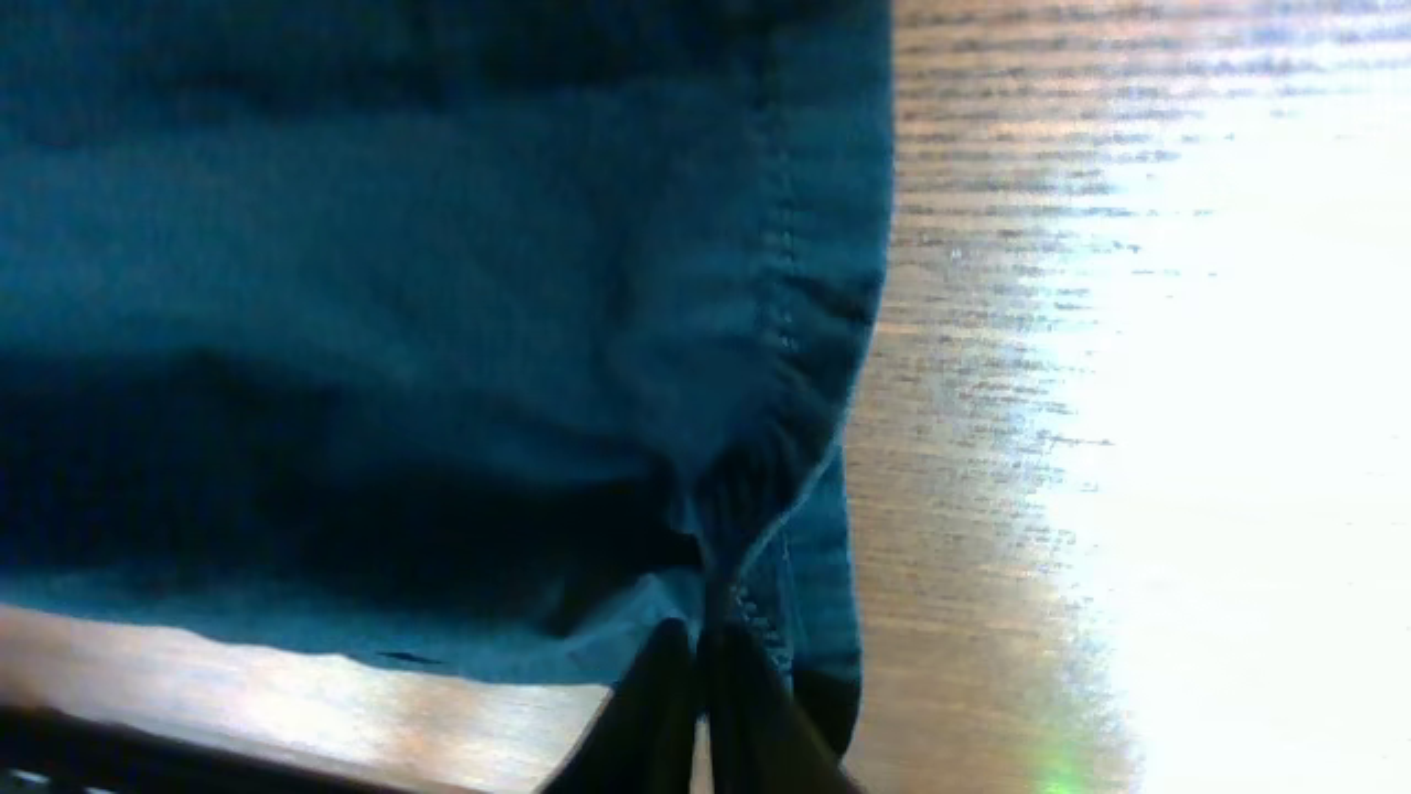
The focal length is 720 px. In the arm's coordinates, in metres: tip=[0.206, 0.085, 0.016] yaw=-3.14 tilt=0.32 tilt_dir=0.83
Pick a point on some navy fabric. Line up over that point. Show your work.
Navy fabric: at (444, 250)
Where the gripper would land: (725, 551)
Gap right in the image ≈ -0.039 m
Gap up in the image ≈ 0.043 m
Image right, in the arm's axes = (cos(yaw), sin(yaw)) = (cos(-3.14), sin(-3.14)) = (-1.000, -0.002)
Image up, in the arm's axes = (-sin(yaw), cos(yaw)) = (0.002, -1.000)
Move = gap right * image right + gap up * image up = -0.039 * (-1.000, -0.002) + 0.043 * (0.002, -1.000) = (0.039, -0.043) m
New position = tip + move = (0.206, 0.085) + (0.039, -0.043) = (0.245, 0.042) m
Length of the move = sqrt(0.039^2 + (-0.043)^2) = 0.058 m
Lined up before moving (within 0.02 m)? 0.058 >= 0.02, so no
